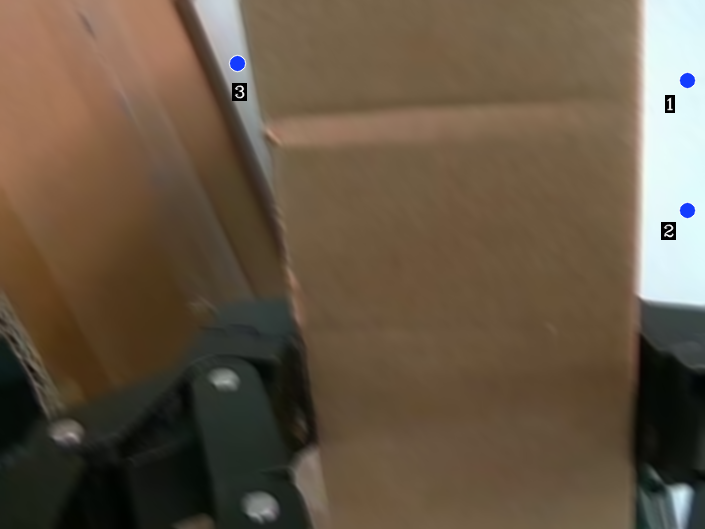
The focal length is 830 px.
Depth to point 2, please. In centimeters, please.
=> 39.3 cm.
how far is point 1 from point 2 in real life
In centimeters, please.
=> 6.7 cm.
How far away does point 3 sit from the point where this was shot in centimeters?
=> 35.5 cm.
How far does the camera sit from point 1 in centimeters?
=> 35.9 cm.
